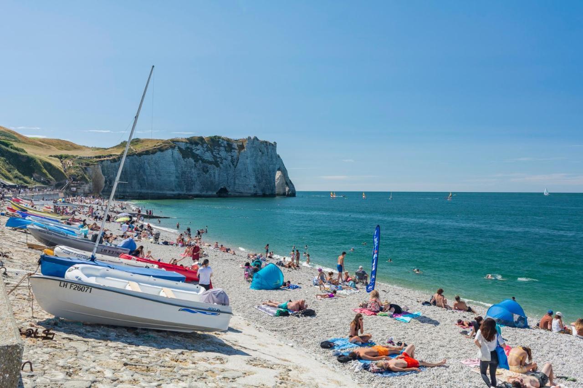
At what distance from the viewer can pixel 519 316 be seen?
14.7m

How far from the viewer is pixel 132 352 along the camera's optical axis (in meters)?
7.05

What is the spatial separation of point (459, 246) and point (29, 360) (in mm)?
41428

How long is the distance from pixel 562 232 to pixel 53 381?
6867 cm

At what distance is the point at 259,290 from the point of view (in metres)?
18.0

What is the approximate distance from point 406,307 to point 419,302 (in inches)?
84.4

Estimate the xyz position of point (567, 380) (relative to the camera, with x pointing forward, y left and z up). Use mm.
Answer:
(9742, -7257, -4918)

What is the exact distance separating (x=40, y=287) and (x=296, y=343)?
22.9 ft

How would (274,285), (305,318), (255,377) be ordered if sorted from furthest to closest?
(274,285), (305,318), (255,377)

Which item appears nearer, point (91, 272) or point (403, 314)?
point (91, 272)

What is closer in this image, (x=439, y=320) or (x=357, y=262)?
(x=439, y=320)

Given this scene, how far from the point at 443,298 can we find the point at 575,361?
5.93 m

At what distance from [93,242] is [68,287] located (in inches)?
580

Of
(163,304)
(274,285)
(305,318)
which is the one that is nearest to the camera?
(163,304)

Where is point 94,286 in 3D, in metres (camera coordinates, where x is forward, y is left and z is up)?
(8.09, 4.29, -2.03)

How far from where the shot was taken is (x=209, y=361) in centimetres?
741

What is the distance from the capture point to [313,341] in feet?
37.9

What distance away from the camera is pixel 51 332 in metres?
6.89

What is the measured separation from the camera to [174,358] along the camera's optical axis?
7168mm

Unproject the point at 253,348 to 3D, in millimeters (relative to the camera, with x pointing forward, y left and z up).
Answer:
(9297, 965, -3882)

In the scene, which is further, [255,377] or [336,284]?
[336,284]

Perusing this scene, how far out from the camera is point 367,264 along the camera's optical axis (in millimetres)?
29422

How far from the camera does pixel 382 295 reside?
18.6 metres
